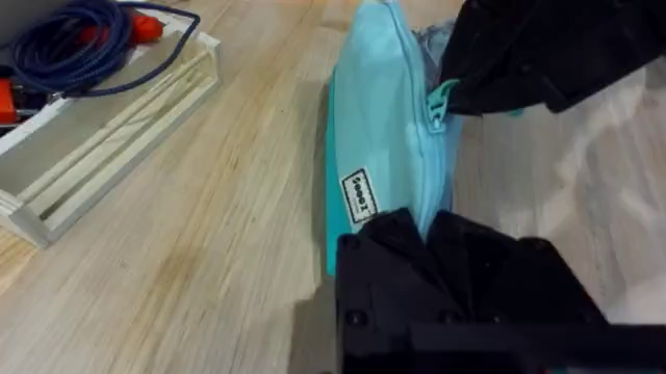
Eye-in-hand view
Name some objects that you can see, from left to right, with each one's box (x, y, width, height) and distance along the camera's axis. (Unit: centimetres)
1. white wooden crate: [0, 10, 221, 238], 24.6 cm
2. dark blue rope: [11, 0, 189, 97], 25.4 cm

